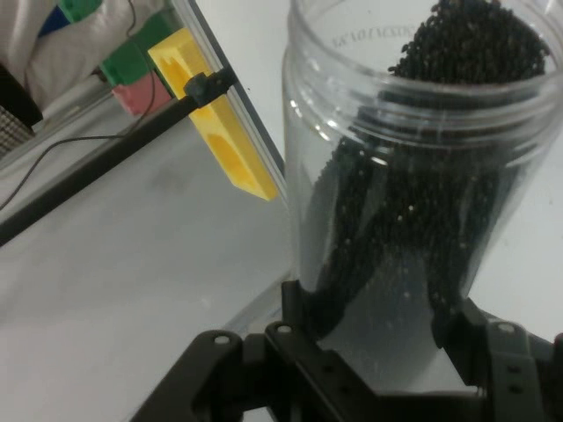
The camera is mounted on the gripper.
Input: What's the distance to the yellow block at <216, 131> from the camera position (millimeters)? Answer in JSON.
Output: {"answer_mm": 911}
Input: Please report how much more distance separates the camera from the point at <232, 287> than from the point at <165, 74>. (Unit: millimeters) Answer in JSON.
Output: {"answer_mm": 231}
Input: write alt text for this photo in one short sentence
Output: a robotic gripper grasps a see-through jar of black granules.
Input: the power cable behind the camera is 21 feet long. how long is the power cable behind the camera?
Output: it's 21 feet long.
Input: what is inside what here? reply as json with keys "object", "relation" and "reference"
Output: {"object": "black grains", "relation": "in", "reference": "clear jar"}
Input: Next, the distance between the yellow block at <216, 131> and the point at <38, 178>. (Unit: millimeters) Answer in JSON.
Output: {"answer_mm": 1661}
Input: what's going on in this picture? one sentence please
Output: a black gripper is holding a clear container with small dark grains in it, with pale surfaces and some colorful objects in the background.
